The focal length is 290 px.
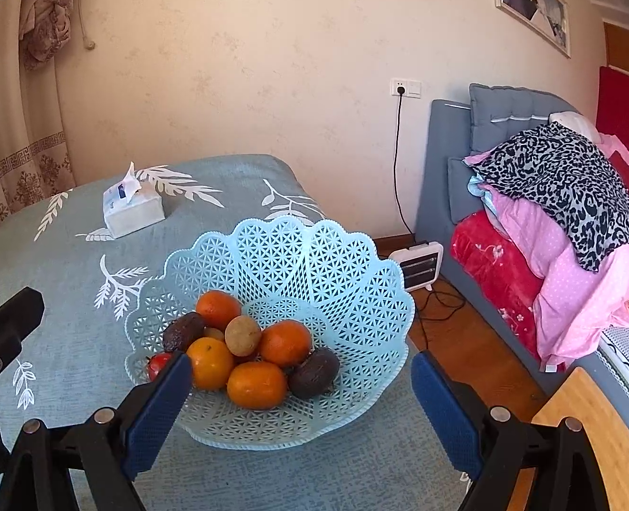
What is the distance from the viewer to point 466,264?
1253 millimetres

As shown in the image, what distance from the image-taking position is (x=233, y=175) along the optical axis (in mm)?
533

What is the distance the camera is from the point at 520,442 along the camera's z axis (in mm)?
51

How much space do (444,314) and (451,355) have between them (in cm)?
23.6

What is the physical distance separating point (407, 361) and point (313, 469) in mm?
113

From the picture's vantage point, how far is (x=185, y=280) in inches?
9.98

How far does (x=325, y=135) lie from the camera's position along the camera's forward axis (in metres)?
1.232

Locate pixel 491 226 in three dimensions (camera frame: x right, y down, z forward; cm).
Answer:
(80.5, -14.5, 115.3)

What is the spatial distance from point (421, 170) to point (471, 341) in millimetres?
912

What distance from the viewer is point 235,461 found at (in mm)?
151

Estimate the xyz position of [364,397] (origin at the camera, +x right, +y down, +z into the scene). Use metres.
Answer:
(0.030, 0.082, 0.155)

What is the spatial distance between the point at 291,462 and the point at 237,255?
0.196m

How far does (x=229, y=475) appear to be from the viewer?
14.3 cm

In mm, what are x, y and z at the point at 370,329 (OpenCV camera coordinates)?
(44, 57, 219)

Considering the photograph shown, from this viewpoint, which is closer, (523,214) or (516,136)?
(523,214)

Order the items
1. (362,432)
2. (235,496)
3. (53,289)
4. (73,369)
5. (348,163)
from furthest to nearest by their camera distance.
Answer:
1. (348,163)
2. (53,289)
3. (73,369)
4. (362,432)
5. (235,496)

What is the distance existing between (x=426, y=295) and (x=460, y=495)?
1.315 metres

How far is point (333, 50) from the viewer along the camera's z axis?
1027 mm

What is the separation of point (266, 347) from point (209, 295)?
2.89 inches

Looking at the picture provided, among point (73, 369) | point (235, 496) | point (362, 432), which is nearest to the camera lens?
point (235, 496)

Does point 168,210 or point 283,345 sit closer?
point 283,345

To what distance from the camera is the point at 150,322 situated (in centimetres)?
20.5
